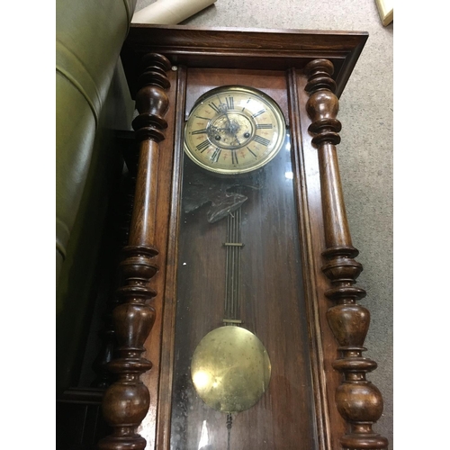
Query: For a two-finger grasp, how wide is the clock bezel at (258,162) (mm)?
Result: 180mm
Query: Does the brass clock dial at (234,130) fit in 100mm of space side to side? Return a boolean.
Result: false
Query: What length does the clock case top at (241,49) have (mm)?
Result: 413mm
